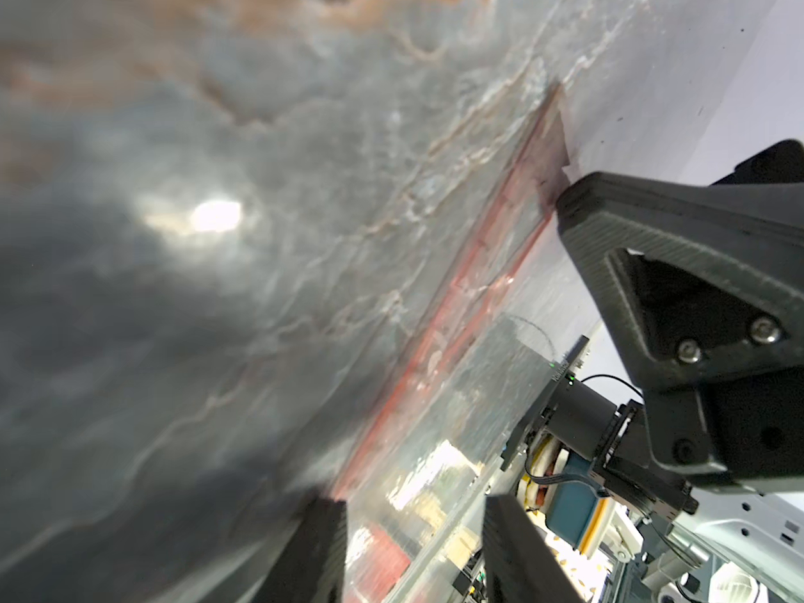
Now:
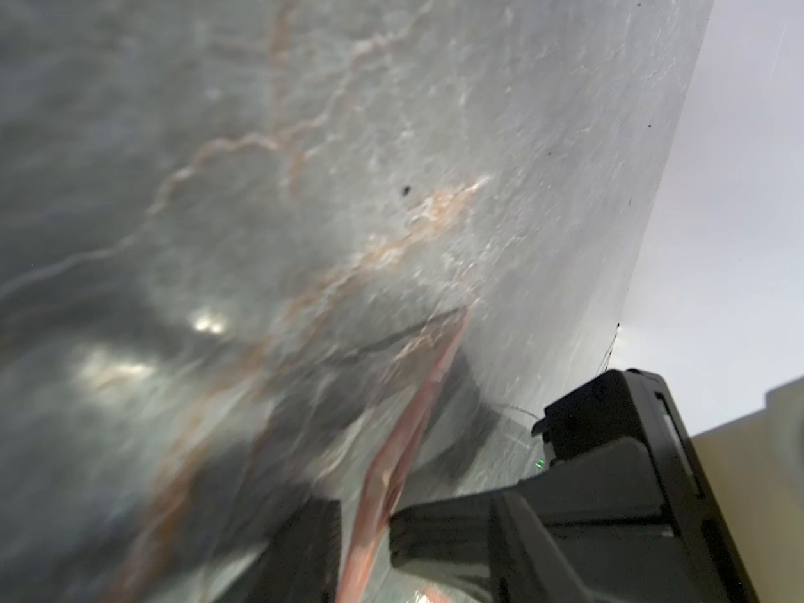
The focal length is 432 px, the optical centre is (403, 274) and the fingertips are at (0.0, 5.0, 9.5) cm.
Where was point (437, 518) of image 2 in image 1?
[627, 187]
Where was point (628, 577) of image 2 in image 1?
out of view
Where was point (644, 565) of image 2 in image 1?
out of view
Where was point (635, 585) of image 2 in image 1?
out of view
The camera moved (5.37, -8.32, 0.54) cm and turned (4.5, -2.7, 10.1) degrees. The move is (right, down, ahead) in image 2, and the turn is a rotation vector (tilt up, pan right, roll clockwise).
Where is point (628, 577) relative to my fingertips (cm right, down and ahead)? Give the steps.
In image 1: out of view, so can't triangulate
Depth by eye ≈ 11.1 cm
Right of the camera ≈ 5.8 cm
Down from the camera ≈ 7.3 cm
From the fingertips = (right, down, depth) - fingertips = (5.8, 7.3, 11.1) - (0.0, 5.0, 9.5) = (5.8, 2.3, 1.6) cm
Between the fingers? no
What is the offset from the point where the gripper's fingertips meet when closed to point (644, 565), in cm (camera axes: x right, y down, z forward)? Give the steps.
In image 1: out of view, so can't triangulate
Depth by eye ≈ 11.2 cm
Right of the camera ≈ 6.3 cm
Down from the camera ≈ 7.1 cm
From the fingertips = (right, down, depth) - fingertips = (6.3, 7.1, 11.2) - (0.0, 5.0, 9.5) = (6.3, 2.1, 1.7) cm
Between the fingers? no
